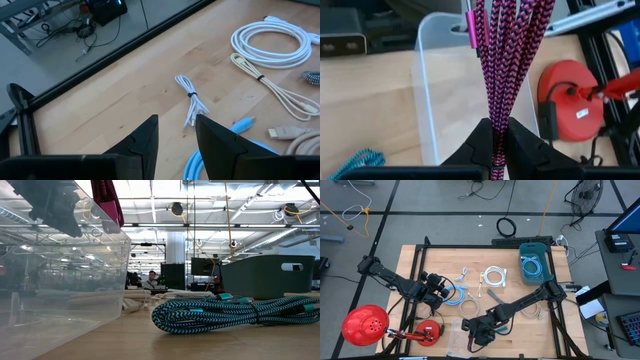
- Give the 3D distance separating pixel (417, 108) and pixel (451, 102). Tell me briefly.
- The direct distance between pixel (417, 108) and pixel (451, 102) works out to 4.3 centimetres.
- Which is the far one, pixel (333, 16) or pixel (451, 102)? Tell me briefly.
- Of pixel (333, 16) and pixel (451, 102), the camera is farther from pixel (451, 102).
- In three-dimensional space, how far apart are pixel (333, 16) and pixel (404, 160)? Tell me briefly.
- The actual distance between pixel (333, 16) and pixel (404, 160) is close to 15.2 centimetres.
